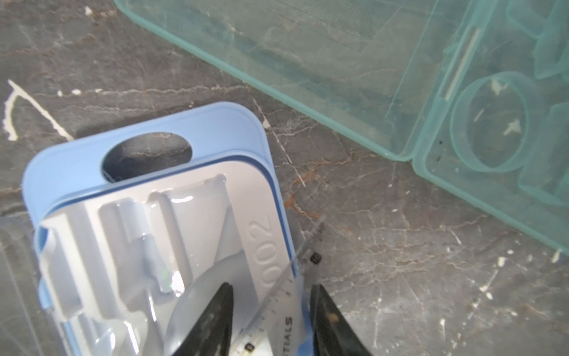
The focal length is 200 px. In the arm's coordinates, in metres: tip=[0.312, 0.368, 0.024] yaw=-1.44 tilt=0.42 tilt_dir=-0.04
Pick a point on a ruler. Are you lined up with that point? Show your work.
Ruler: at (283, 298)
Where the gripper would land: (275, 292)
Gap right in the image: about 0.003 m
Gap up in the image: about 0.005 m, after correcting for the viewing angle (in raw pixels, the point is below the landing spot)
Image right, in the arm's axes = (cos(yaw), sin(yaw)) = (cos(-1.44), sin(-1.44)) = (0.130, -0.991)
Image up, in the arm's axes = (-sin(yaw), cos(yaw)) = (0.991, 0.130)
Move = gap right * image right + gap up * image up = 0.003 * (0.130, -0.991) + 0.005 * (0.991, 0.130) = (0.005, -0.002) m
Target = tip + move = (0.312, 0.368) + (0.005, -0.002) = (0.317, 0.366) m
Distance to move = sqrt(0.005^2 + (-0.002)^2) = 0.005 m
Lined up (within 0.02 m)? 0.005 < 0.02, so yes
